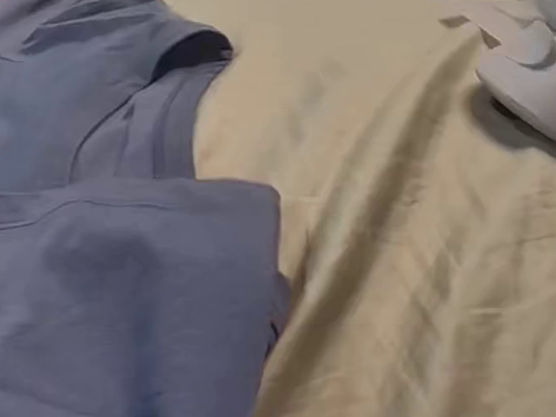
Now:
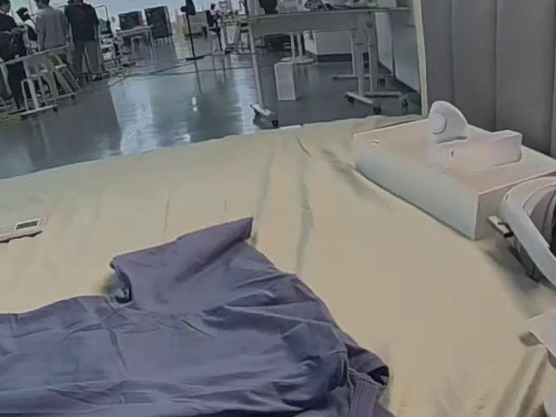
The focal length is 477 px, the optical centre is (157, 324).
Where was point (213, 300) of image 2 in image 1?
[34, 29]
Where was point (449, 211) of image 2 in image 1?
out of view
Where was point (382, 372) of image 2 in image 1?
[226, 48]
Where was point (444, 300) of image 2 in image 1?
out of view
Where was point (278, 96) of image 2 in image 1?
out of view
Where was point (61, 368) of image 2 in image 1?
out of view
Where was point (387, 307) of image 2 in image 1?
[253, 0]
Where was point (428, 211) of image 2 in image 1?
out of view
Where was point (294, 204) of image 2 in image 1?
out of view
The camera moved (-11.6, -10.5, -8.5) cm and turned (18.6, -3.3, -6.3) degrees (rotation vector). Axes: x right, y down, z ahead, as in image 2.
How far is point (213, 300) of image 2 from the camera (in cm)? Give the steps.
Match in image 1: (34, 29)
Lens distortion: too large to triangulate
Depth ≈ 48.7 cm
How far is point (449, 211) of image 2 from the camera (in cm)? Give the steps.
Match in image 1: out of view, so can't triangulate
Depth ≈ 52.5 cm
